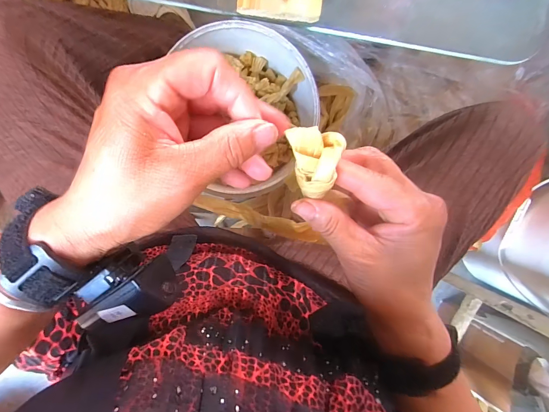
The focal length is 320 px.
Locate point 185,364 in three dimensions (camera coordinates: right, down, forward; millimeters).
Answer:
(-53, 94, 181)

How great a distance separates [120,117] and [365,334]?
0.23 metres

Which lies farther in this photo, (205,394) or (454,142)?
(454,142)

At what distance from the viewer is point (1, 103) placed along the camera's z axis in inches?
11.15

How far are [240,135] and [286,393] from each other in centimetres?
15.3

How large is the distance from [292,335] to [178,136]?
8.36 inches

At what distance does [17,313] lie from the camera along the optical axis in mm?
165

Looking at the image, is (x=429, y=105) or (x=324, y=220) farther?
(x=429, y=105)

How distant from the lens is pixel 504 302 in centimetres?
60.1

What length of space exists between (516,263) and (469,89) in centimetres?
38.9

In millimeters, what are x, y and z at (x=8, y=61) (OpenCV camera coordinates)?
(-253, -137, 283)

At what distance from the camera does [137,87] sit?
5.52 inches

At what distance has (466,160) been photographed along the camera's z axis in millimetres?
357

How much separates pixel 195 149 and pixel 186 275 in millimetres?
180

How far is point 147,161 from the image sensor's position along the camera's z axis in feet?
0.47

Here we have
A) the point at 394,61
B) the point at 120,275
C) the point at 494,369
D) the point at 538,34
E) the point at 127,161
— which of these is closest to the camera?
the point at 127,161

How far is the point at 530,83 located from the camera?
0.46 metres

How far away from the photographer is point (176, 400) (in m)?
0.15

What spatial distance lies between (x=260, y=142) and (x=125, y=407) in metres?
0.15

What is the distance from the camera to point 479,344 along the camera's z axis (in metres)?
0.70

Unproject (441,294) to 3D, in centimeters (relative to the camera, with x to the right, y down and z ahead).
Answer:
(43.8, 23.8, 88.1)

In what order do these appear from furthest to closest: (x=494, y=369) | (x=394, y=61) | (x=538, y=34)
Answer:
(x=494, y=369), (x=394, y=61), (x=538, y=34)

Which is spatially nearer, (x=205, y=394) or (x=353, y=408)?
(x=205, y=394)
